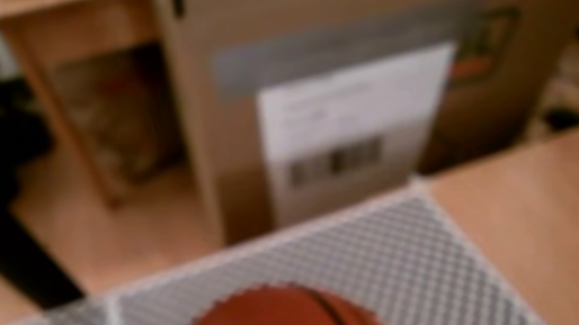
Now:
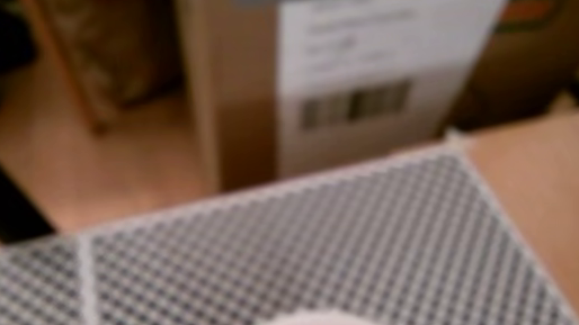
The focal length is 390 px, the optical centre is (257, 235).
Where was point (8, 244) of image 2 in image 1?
[47, 310]
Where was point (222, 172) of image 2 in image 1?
[225, 230]
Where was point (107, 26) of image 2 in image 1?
[116, 115]
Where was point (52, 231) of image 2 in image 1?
[82, 295]
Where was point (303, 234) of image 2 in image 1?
[296, 277]
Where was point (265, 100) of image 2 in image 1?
[256, 167]
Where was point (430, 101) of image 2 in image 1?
[403, 151]
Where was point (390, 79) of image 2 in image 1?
[362, 137]
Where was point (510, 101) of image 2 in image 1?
[477, 141]
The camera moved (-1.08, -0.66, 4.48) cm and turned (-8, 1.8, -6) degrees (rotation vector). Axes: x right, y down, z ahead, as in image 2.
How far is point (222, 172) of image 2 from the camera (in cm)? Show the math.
In image 1: (225, 230)
Lens distortion: small
With the camera's turn undone = (225, 230) rotated by (8, -1.8, 6) degrees = (216, 171)
Shift in x = 216 − 222 = -6 px, too small to triangulate
Depth by eye ≈ 45.7 cm
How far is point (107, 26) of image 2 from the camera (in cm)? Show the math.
In image 1: (116, 115)
Lens distortion: small
With the camera's turn undone = (116, 115) rotated by (8, -1.8, 6) degrees = (111, 34)
Shift in y = 34 − 26 = 8 px, too small to triangulate
Depth by eye ≈ 76.4 cm
